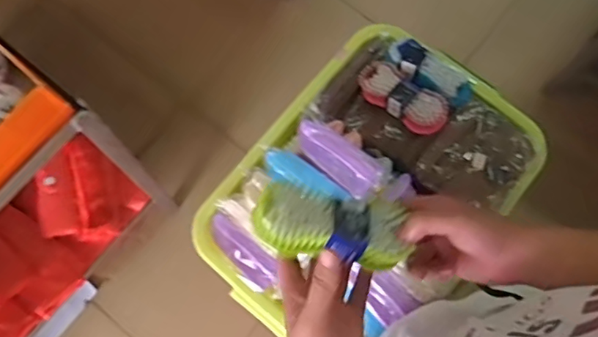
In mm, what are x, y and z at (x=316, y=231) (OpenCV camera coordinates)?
(16, 57, 493)

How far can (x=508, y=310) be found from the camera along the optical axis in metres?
0.468

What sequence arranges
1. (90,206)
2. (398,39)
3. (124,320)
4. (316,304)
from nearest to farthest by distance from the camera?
(316,304), (398,39), (90,206), (124,320)

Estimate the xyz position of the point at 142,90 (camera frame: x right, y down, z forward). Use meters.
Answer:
(-0.512, -0.255, 1.778)

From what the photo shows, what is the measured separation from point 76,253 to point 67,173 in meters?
0.200

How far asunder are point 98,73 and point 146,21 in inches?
9.38

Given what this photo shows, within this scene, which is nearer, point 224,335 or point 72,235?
point 72,235

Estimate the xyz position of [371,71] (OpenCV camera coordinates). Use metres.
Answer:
(0.118, -0.158, 0.886)

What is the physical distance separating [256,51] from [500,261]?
1.342 meters

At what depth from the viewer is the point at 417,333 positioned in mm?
585

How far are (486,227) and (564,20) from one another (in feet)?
6.084

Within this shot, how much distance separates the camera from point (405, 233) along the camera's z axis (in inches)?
19.77

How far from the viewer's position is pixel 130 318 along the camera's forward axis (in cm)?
156.0

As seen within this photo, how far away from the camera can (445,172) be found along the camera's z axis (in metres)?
0.833

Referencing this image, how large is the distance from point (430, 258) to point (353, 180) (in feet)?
0.763

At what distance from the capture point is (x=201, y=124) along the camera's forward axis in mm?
1679

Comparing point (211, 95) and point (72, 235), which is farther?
point (211, 95)

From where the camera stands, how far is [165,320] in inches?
62.12

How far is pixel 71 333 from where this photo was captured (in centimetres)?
155.9

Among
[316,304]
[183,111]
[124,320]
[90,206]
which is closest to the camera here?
[316,304]

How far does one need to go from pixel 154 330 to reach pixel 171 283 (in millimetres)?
139

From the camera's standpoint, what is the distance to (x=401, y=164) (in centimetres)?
85.2

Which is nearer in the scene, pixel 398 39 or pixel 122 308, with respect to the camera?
pixel 398 39
